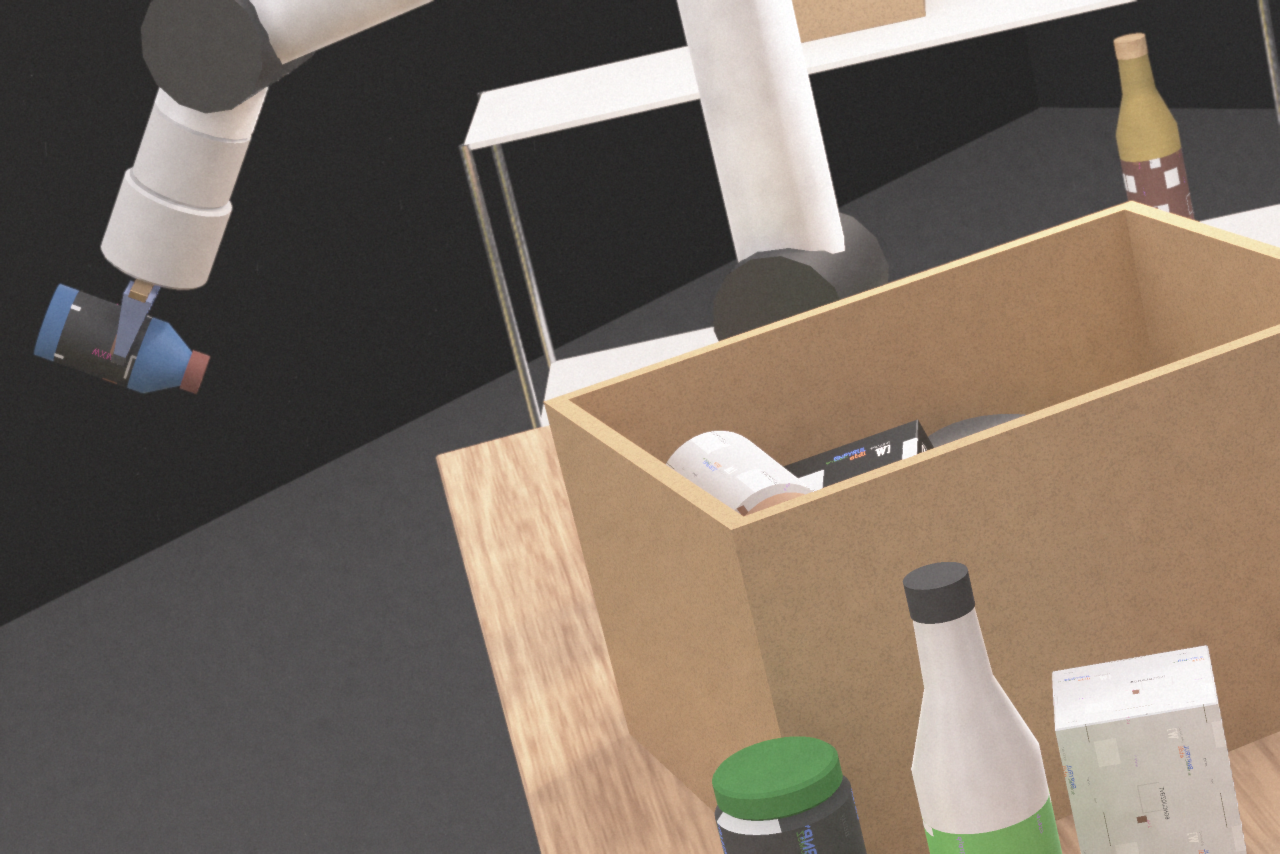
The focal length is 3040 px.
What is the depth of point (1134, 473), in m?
1.60
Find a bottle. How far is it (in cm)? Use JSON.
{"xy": [971, 732], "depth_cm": 137.8}
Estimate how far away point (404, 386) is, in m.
5.15
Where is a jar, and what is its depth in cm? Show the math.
Position in the image: (786, 800)
Edge pixels: (715, 795), (852, 795)
Apparent size = 852 - 715 = 137 px
Real size ≈ 6.7 cm
Depth = focal length × real size / apparent size = 3040 × 6.7 / 137 = 148.7 cm
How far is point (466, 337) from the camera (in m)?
5.23
